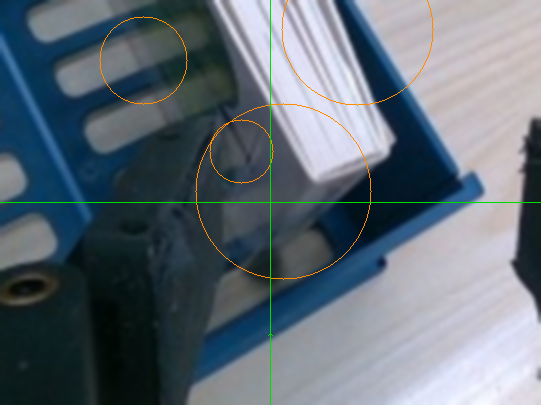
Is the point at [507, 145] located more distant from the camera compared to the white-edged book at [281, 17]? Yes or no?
Yes
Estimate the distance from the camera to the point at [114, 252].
About 7.5 cm
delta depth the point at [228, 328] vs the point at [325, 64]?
About 10.8 cm
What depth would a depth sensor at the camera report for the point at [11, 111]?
About 24.3 cm
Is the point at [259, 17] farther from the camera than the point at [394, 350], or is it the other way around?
The point at [394, 350]
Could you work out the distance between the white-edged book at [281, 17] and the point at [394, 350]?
About 15.5 cm
